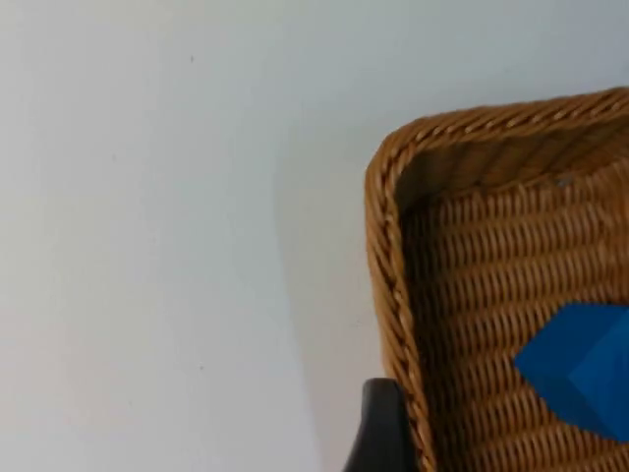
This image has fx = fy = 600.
Q: How far apart, point to point, are the surface at [136, 118] and the blue cube seen at [585, 379]?
A: 255 millimeters
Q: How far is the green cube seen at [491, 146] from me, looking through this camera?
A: not in view
